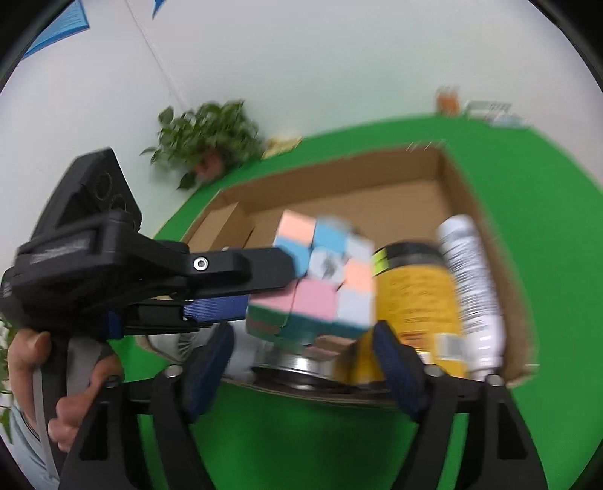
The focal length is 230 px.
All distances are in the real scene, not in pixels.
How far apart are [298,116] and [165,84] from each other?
0.683 m

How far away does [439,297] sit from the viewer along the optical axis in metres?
0.144

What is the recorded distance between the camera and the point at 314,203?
42.5 centimetres

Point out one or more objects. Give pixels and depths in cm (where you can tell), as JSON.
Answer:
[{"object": "yellow can", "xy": [415, 298], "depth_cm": 14.7}, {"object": "white bottle", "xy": [471, 287], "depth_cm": 16.9}, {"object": "potted plant", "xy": [207, 140], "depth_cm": 73.2}, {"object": "cube", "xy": [317, 287]}]

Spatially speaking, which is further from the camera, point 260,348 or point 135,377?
point 135,377

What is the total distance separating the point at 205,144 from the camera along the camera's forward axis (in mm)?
765

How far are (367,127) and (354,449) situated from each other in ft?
2.818

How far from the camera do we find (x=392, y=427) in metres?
0.157

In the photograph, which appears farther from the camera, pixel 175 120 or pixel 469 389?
pixel 175 120

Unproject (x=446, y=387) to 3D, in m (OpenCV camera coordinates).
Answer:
(0.052, 0.046, 0.062)

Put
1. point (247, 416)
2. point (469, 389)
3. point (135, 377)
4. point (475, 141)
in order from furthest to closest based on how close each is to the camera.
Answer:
point (475, 141), point (135, 377), point (247, 416), point (469, 389)

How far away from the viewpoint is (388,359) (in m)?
0.090

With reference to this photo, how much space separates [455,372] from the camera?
0.111m

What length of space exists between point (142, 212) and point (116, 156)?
258mm

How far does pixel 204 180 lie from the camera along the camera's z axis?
90.9cm

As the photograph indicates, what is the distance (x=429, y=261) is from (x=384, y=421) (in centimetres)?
14.9

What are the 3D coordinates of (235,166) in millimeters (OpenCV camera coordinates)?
(-302, -420, 957)

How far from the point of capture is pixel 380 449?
5.74 inches
